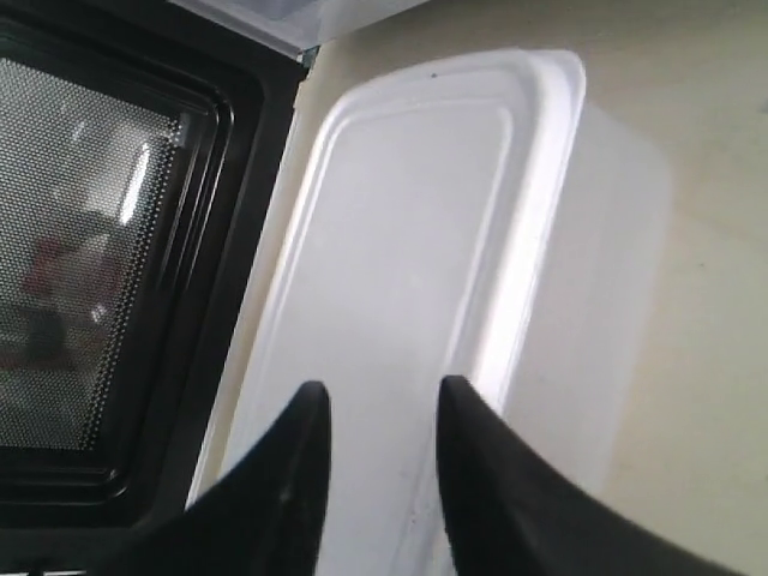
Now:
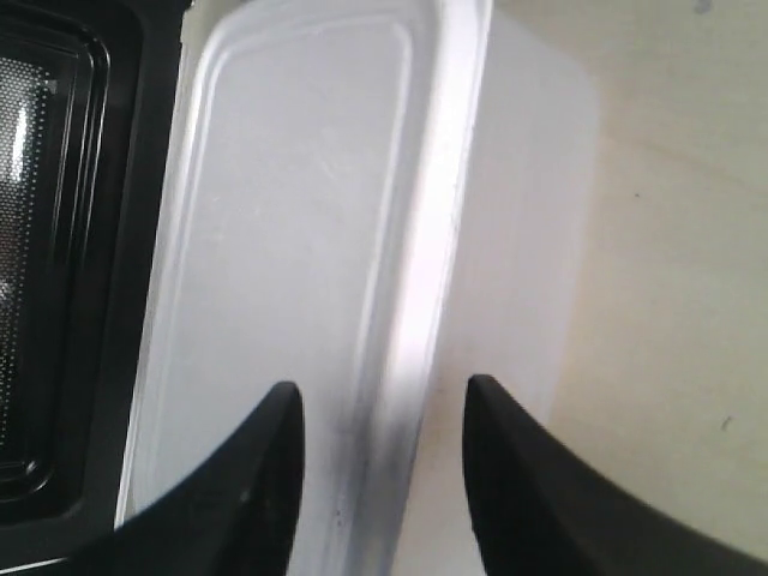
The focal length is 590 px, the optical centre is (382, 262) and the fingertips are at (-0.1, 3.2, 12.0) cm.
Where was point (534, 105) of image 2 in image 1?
[615, 181]
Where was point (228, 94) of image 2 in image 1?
[343, 155]
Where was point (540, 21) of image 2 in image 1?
[625, 111]
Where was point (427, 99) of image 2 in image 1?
[523, 168]
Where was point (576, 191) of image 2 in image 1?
[647, 258]
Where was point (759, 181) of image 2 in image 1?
out of view
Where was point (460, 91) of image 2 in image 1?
[551, 162]
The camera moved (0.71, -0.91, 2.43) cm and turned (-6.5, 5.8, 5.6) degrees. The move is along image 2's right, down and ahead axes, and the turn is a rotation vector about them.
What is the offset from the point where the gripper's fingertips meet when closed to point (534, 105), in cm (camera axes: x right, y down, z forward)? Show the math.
Same point in image 1: (615, 181)
Lens distortion: small
Without the rotation = (615, 181) rotated by (6.5, -5.8, -5.6) degrees = (541, 96)
Shift in y = 96 - 105 = -9 px, too small to triangulate
Estimated depth: about 17.5 cm
Right of the camera = (x - centre x) * depth / focal length = (534 - 382) * 17.5 / 590 = 4.5 cm
Down from the camera = (y - centre y) * depth / focal length = (105 - 262) * 17.5 / 590 = -4.7 cm
From the fingertips = (right, down, depth) - fingertips = (4.5, -4.7, 17.5) - (-0.1, 3.2, 12.0) = (4.6, -7.9, 5.5) cm
Between the fingers? no
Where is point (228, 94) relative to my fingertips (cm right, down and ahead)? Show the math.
Same point in image 1: (343, 155)
Lens distortion: small
Without the rotation = (343, 155) rotated by (6.5, -5.8, -5.6) degrees = (266, 90)
Shift in x = 266 - 228 = 38 px
Pixels from centre = 266 - 382 = -116 px
Depth = (focal length * move right - pixels from centre * move ahead) / shift = (590 * 0.71 - (-116) * 2.43) / 38 = (418.9 - (-281.88)) / 38 = 700.78 / 38 = 18.4 cm
Right of the camera = (x - centre x) * depth / focal length = (228 - 382) * 18.4 / 590 = -4.8 cm
Down from the camera = (y - centre y) * depth / focal length = (94 - 262) * 18.4 / 590 = -5.2 cm
From the fingertips = (right, down, depth) - fingertips = (-4.8, -5.2, 18.4) - (-0.1, 3.2, 12.0) = (-4.7, -8.4, 6.4) cm
Between the fingers? no
